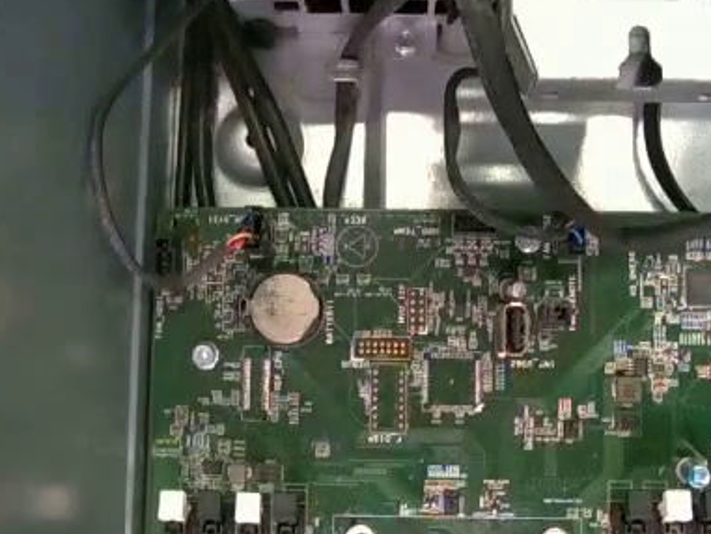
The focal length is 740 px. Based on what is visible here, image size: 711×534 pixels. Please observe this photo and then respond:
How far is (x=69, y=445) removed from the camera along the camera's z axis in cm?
17.5

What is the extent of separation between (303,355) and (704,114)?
14.8 cm

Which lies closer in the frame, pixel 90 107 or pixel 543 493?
pixel 90 107

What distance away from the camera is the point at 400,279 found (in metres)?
0.220

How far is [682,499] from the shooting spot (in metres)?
0.190

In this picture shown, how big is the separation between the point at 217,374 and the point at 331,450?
0.041 m

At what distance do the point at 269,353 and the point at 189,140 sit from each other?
7.7 centimetres

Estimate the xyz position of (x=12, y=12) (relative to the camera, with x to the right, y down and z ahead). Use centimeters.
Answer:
(-6.9, -5.1, 15.2)

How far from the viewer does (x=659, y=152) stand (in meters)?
0.222

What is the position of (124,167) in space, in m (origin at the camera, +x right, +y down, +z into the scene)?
(-0.064, -0.028, 0.209)

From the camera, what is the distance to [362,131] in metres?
0.242

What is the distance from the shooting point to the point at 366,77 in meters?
0.243

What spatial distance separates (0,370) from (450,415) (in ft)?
0.396

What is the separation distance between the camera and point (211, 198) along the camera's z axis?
0.793 feet

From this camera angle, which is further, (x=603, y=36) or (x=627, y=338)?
(x=627, y=338)

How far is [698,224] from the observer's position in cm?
20.7

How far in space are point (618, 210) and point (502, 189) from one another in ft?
0.123

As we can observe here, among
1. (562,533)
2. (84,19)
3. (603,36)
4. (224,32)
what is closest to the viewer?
(603,36)

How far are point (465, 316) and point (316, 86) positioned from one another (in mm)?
91

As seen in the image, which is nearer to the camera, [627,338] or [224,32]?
[627,338]

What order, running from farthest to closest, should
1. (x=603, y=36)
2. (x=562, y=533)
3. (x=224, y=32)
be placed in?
(x=224, y=32), (x=562, y=533), (x=603, y=36)

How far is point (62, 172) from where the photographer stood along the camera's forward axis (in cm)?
17.3

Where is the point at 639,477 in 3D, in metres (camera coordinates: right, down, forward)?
(0.083, 0.061, 0.209)
